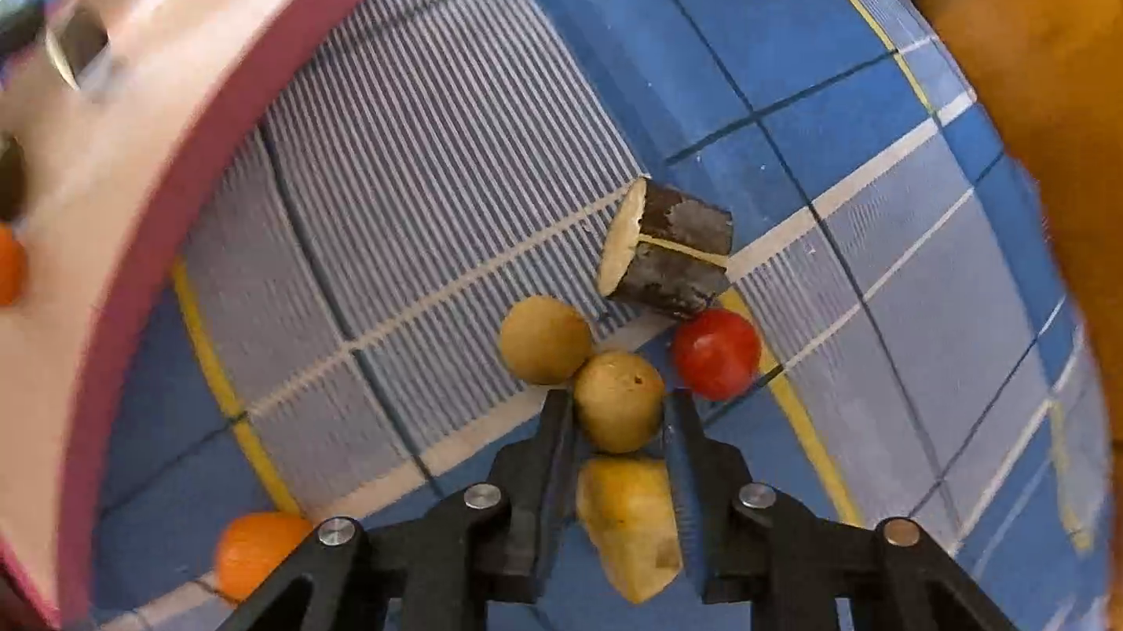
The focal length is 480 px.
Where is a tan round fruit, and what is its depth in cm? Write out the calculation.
Position in the image: (546, 337)
Endpoints: (504, 319), (582, 363)
Apparent size = √((582 − 504)² + (363 − 319)²) = 90 px
Actual size ≈ 2.4 cm
Distance = focal length × actual size ÷ apparent size = 480 × 2.4 ÷ 90 = 12.8 cm
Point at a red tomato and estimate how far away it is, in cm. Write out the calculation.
Position in the image: (716, 344)
Endpoints: (679, 373), (757, 334)
Apparent size = √((757 − 679)² + (373 − 334)²) = 87 px
Actual size ≈ 2.5 cm
Distance = focal length × actual size ÷ apparent size = 480 × 2.5 ÷ 87 = 13.8 cm
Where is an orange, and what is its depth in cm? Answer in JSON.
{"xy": [254, 543], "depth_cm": 8.4}
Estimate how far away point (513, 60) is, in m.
0.149
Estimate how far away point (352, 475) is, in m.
0.119
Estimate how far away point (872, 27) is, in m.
0.198
